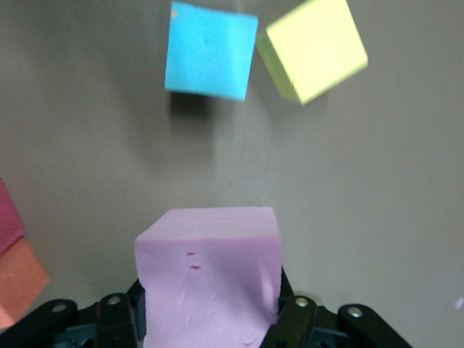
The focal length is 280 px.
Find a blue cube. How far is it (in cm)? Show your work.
Location: (212, 41)
Edge pixels: (168, 45), (251, 59)
Size in pixels = √((251 − 168)² + (59 − 45)²) = 84 px
Real size ≈ 6.1 cm
Distance from the camera = focal length × real size ÷ size in pixels = 280 × 6.1 ÷ 84 = 20.3 cm
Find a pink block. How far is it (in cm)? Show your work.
Location: (210, 262)
Edge pixels: (139, 277), (280, 277)
Size in pixels = 280 − 139 = 141 px
Real size ≈ 5.8 cm
Distance from the camera = focal length × real size ÷ size in pixels = 280 × 5.8 ÷ 141 = 11.5 cm
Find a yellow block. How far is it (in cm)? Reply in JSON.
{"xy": [312, 48], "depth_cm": 20.6}
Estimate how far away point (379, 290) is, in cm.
38.0
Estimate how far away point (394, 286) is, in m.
0.381
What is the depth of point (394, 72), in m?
0.284
